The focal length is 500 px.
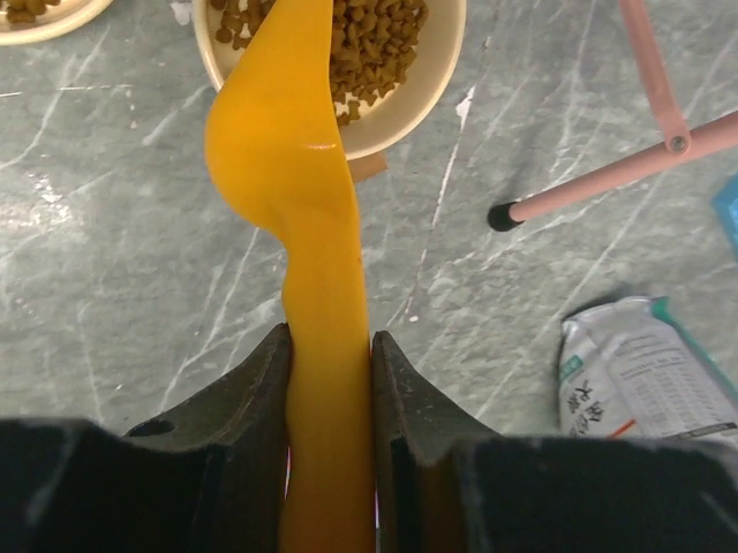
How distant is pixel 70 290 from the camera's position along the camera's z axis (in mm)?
284

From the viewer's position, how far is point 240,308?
33.3cm

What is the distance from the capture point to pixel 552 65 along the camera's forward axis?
0.338 meters

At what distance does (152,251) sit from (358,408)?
21.9 cm

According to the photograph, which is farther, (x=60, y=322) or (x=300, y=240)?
(x=60, y=322)

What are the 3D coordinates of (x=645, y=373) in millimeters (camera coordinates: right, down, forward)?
(220, 78, 398)

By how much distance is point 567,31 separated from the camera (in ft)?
1.087

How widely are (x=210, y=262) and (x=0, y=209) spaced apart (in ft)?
0.366

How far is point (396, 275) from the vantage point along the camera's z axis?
370 mm

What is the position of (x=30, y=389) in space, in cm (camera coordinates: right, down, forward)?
(-21.0, 7.1, 30.2)

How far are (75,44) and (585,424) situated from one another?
0.443m

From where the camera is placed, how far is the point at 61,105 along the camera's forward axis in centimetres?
24.1

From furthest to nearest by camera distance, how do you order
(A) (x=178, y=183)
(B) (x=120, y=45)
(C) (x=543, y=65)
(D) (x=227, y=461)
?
(C) (x=543, y=65) → (A) (x=178, y=183) → (B) (x=120, y=45) → (D) (x=227, y=461)

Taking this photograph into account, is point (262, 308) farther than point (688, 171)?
No

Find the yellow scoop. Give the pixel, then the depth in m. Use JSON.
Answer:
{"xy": [278, 128], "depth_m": 0.140}

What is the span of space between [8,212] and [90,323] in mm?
78

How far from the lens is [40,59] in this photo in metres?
0.229

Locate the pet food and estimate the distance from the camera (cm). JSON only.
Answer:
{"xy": [379, 47], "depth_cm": 25.8}

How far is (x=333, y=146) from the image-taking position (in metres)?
0.141
